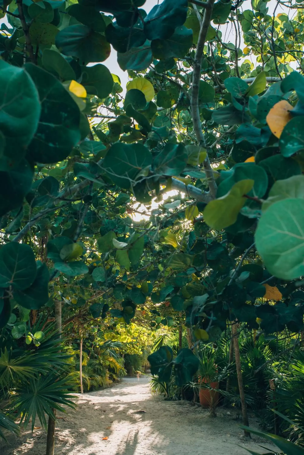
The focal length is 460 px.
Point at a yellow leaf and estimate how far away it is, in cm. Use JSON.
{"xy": [279, 117], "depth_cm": 180.9}
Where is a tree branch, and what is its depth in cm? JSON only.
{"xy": [191, 191], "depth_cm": 233.6}
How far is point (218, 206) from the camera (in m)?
1.653
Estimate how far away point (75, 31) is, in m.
1.979
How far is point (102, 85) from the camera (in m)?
1.984
